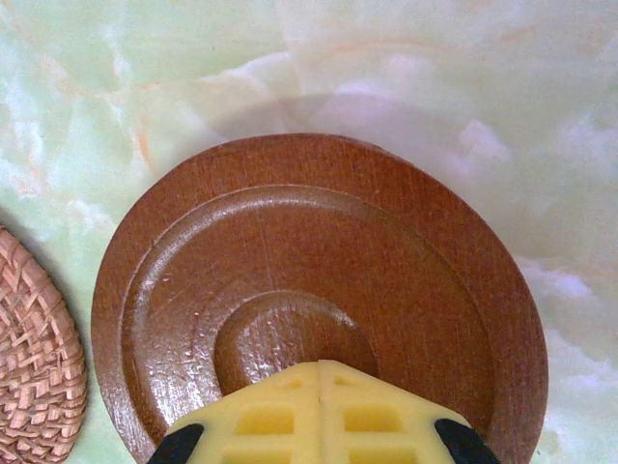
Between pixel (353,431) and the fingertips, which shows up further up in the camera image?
the fingertips
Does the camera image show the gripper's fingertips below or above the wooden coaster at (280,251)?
below
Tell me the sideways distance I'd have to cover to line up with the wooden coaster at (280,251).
left: 0.9 cm
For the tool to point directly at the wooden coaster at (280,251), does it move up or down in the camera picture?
up
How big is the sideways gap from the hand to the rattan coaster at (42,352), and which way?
left: 8.2 cm
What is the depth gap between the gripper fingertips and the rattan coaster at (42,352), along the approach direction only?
approximately 1.6 cm
